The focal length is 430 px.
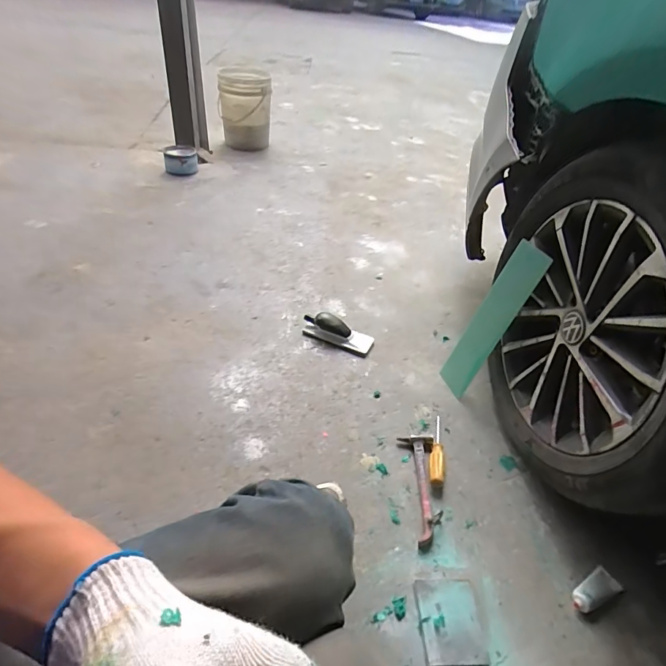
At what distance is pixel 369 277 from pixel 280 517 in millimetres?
1180

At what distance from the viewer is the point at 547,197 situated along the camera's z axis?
2.732ft

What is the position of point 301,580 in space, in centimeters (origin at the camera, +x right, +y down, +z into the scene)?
(-2.1, 16.7, 28.8)

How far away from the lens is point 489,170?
0.996 metres

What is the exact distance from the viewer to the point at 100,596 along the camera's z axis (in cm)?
18.1

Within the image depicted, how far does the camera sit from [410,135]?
2.612 metres

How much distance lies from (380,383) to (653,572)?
63.0cm

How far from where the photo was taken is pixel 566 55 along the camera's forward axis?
782mm

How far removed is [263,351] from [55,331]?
0.539m

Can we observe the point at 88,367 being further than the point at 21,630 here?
Yes

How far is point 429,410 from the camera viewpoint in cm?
101.3

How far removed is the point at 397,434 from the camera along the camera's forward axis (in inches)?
37.54

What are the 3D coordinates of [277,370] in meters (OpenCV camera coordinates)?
(-0.141, 0.096, 1.085)

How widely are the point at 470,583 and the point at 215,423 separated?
1.904ft

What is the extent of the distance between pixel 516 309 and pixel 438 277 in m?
0.538

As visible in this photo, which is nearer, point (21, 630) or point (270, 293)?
point (21, 630)

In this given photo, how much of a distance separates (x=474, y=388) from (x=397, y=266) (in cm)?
55.8

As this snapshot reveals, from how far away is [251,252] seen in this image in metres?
1.469

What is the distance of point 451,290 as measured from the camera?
4.697 ft

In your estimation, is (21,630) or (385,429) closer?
(21,630)

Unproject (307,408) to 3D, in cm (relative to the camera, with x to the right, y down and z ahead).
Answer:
(-6.1, 17.5, 99.5)

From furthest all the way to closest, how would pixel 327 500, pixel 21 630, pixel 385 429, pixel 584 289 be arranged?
pixel 385 429 → pixel 584 289 → pixel 327 500 → pixel 21 630

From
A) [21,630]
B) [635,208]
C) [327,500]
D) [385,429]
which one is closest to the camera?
[21,630]
